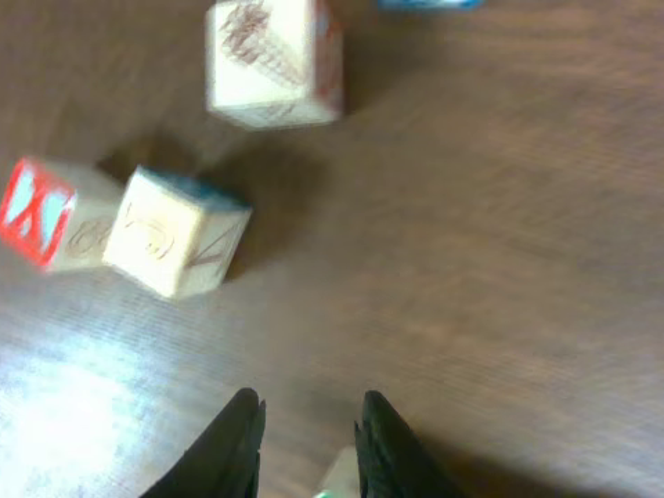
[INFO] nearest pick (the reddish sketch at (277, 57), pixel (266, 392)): The reddish sketch at (277, 57)
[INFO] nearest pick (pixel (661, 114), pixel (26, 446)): Pixel (661, 114)
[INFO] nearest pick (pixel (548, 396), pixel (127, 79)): Pixel (548, 396)
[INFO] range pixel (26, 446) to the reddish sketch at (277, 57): 0.203m
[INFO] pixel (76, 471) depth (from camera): 0.188m
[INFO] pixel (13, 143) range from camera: 0.190m
